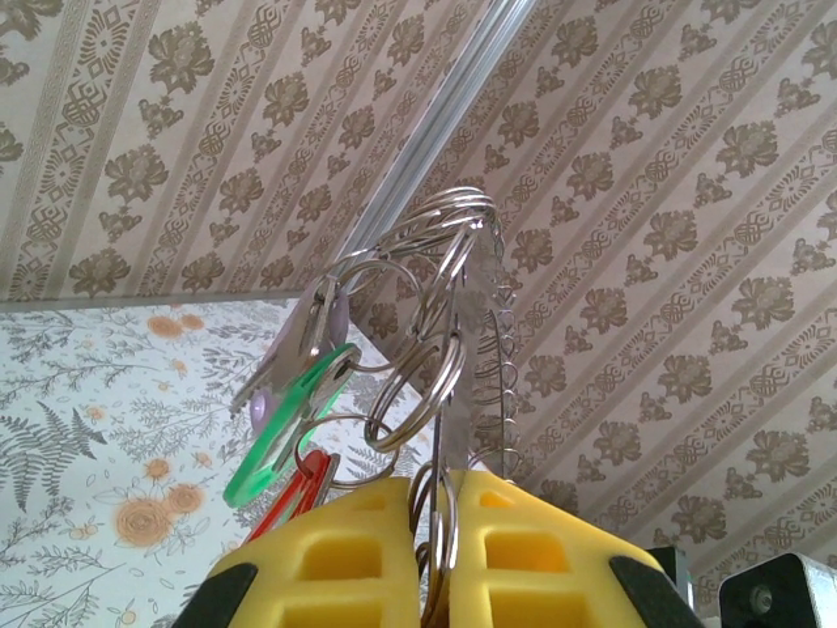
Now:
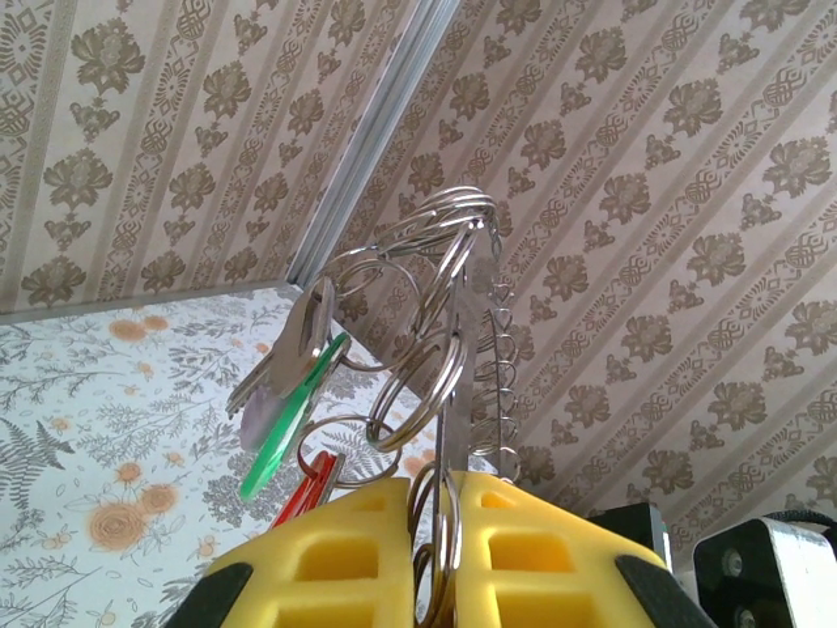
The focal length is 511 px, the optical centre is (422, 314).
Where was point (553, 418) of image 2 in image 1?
[581, 453]
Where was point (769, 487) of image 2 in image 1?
[809, 545]
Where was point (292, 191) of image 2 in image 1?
[335, 204]
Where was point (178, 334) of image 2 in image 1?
[213, 335]
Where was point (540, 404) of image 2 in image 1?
[568, 438]
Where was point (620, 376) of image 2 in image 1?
[654, 415]
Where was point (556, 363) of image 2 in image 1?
[588, 396]
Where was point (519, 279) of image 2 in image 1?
[556, 308]
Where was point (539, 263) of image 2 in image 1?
[577, 294]
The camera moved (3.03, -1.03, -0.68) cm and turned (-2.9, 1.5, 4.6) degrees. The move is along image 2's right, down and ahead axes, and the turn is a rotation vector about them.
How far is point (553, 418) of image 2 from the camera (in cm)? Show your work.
In image 1: (581, 453)
Lens distortion: small
Corrected for the turn = (581, 453) rotated by (2.9, -1.5, -4.6) degrees = (574, 412)
Disparity in x = 574 - 553 = 21 px
Pixels from centre = 574 - 422 = 152 px
Depth = (focal length * move right - pixels from centre * move ahead) / disparity = (511 * 3.03 - 152 * (-0.68)) / 21 = (1548.33 - (-103.36)) / 21 = 1651.69 / 21 = 78.7 cm
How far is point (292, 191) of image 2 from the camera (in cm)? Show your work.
In image 1: (335, 204)
Lens distortion: small
Corrected for the turn = (335, 204) rotated by (2.9, -1.5, -4.6) degrees = (310, 184)
Disparity in x = 310 - 292 = 18 px
Pixels from centre = 310 - 422 = -112 px
Depth = (focal length * move right - pixels from centre * move ahead) / disparity = (511 * 3.03 - (-112) * (-0.68)) / 18 = (1548.33 - 76.16) / 18 = 1472.17 / 18 = 81.8 cm
